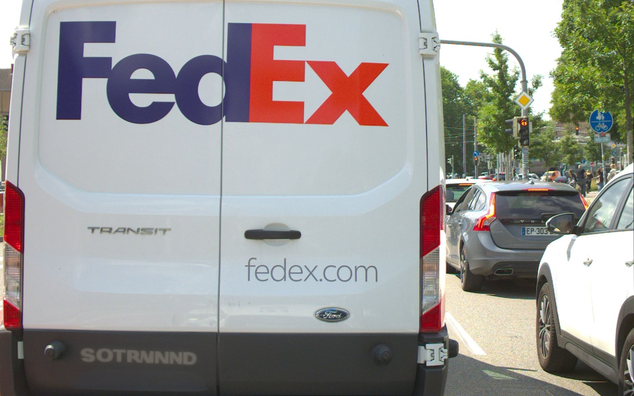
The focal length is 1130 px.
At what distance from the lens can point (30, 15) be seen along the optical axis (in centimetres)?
490

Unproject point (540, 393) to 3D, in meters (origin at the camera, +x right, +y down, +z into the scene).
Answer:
(1.62, 1.43, 8.13)

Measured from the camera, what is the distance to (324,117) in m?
4.80

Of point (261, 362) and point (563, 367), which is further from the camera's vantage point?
point (563, 367)

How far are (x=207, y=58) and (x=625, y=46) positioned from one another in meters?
16.2

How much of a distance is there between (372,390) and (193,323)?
2.61 ft

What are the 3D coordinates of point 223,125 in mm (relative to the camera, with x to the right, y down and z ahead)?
(-386, -287, 4787)

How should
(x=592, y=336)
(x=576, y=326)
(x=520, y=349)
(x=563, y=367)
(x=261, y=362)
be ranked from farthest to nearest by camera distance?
(x=520, y=349), (x=563, y=367), (x=576, y=326), (x=592, y=336), (x=261, y=362)

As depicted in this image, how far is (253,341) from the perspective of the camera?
4699mm

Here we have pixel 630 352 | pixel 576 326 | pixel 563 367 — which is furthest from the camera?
pixel 563 367

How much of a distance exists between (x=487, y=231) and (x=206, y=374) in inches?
381

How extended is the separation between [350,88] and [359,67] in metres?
0.10

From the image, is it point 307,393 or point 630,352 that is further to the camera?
point 630,352

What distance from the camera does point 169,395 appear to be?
4736mm

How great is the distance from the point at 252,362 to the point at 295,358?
175 millimetres

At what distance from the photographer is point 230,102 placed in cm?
479

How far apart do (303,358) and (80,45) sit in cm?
164

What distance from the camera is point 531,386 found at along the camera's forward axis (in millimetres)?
8393

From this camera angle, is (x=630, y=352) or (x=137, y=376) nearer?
(x=137, y=376)

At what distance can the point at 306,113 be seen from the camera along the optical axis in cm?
478

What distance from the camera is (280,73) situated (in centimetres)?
484

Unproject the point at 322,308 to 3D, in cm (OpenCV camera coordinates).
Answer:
(3, 47, 472)

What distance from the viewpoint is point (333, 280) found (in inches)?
187
